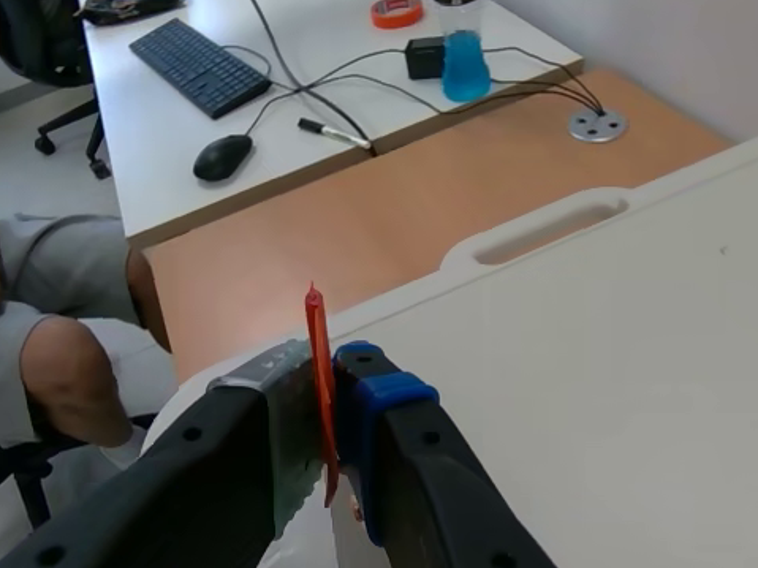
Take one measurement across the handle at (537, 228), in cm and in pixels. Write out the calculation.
True size ~ 13.0 cm
Endpoints: (440, 268), (631, 190)
Size in the image = sqrt((631 - 440)**2 + (268 - 190)**2) = 206 px
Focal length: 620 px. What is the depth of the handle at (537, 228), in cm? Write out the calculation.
Distance from the camera = focal length * true size / size in the image = 620 * 13.0 / 206 = 39.1 cm
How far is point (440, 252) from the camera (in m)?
0.687
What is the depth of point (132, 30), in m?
1.221
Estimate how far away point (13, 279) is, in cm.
102.3
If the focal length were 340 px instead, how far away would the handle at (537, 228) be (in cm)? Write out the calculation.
Distance from the camera = focal length * true size / size in the image = 340 * 13.0 / 206 = 21.5 cm
